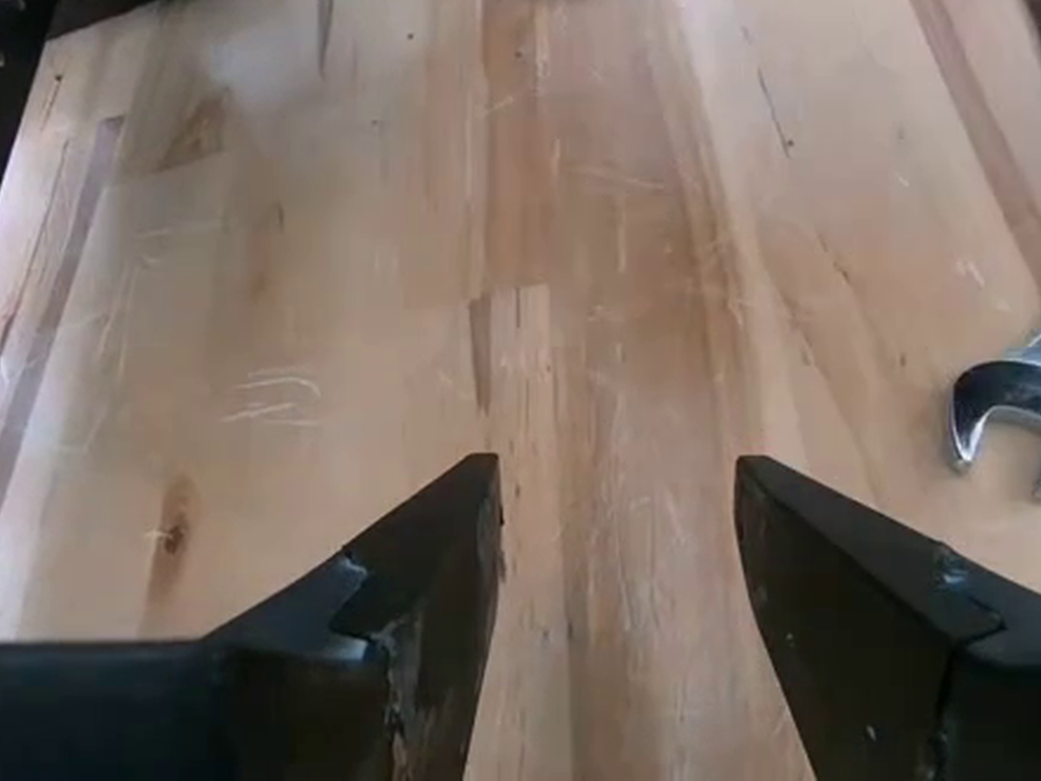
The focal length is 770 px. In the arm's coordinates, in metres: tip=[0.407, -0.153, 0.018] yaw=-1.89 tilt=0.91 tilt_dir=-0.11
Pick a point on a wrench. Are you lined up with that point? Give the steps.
Wrench: at (1035, 388)
Spot straight below the gripper: (653, 545)
Error right in the image: about 0.064 m
Error up in the image: about 0.019 m
Image right, in the arm's axes = (cos(yaw), sin(yaw)) = (cos(-1.89), sin(-1.89)) = (-0.314, -0.949)
Image up, in the arm's axes = (-sin(yaw), cos(yaw)) = (0.949, -0.314)
Move = error right * image right + error up * image up = 0.064 * (-0.314, -0.949) + 0.019 * (0.949, -0.314) = (-0.002, -0.067) m
Target = tip + move = (0.407, -0.153) + (-0.002, -0.067) = (0.405, -0.220) m
Distance to move = sqrt((-0.002)^2 + (-0.067)^2) = 0.067 m
Lined up (within 0.02 m)? 0.067 >= 0.02, so no
